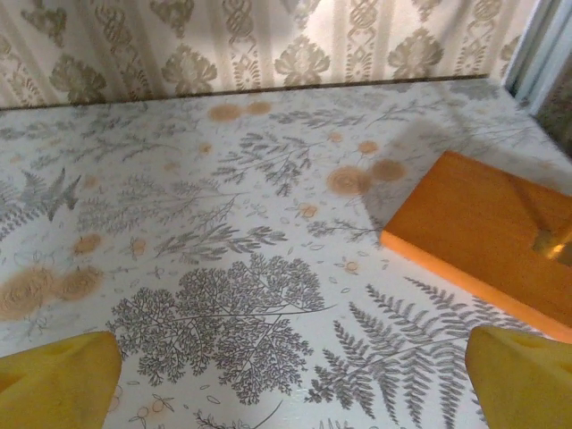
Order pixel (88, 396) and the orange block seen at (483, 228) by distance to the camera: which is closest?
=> Pixel (88, 396) sits closer.
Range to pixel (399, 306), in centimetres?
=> That's 24.4 centimetres.
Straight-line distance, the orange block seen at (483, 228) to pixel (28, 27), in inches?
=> ~20.0 inches
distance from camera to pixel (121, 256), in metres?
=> It's about 0.284 metres away.
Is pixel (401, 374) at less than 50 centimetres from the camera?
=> Yes.
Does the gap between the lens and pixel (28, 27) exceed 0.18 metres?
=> Yes.
